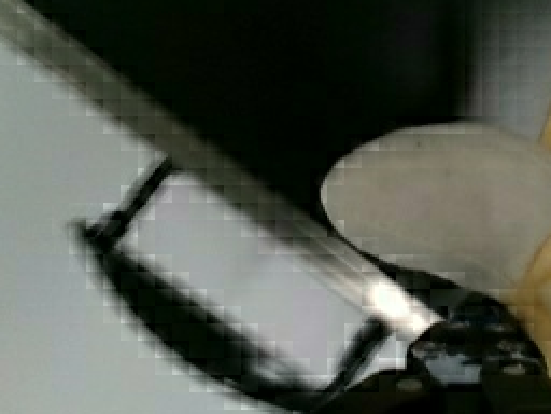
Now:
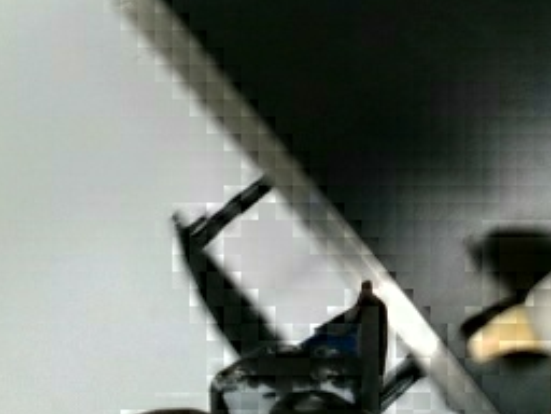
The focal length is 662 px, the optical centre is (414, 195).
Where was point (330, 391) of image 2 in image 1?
on the gripper
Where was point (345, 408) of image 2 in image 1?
on the gripper
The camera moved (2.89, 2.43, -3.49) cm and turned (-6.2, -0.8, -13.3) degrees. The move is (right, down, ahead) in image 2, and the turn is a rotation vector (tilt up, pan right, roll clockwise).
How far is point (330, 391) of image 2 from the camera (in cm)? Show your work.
Same point in image 1: it moves with the camera, so can't triangulate
Depth ≈ 10.7 cm
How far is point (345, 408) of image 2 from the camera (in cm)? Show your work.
Same point in image 1: it moves with the camera, so can't triangulate
Depth ≈ 10.2 cm
